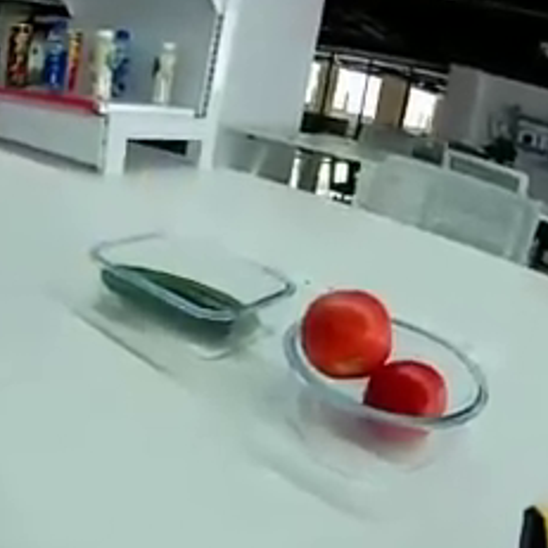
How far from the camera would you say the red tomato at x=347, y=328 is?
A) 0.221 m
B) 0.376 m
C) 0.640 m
B) 0.376 m
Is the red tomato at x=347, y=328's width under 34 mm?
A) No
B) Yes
A) No
